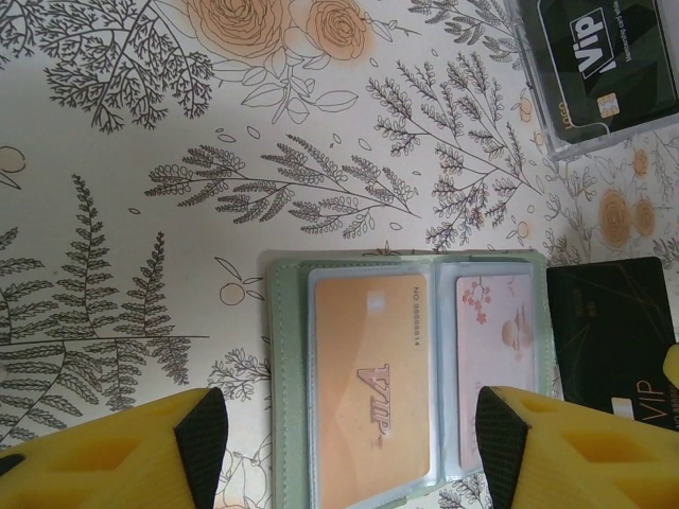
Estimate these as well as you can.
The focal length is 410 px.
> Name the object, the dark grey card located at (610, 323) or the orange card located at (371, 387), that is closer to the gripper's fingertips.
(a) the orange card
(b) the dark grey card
a
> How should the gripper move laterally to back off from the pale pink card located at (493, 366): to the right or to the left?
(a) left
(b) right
a
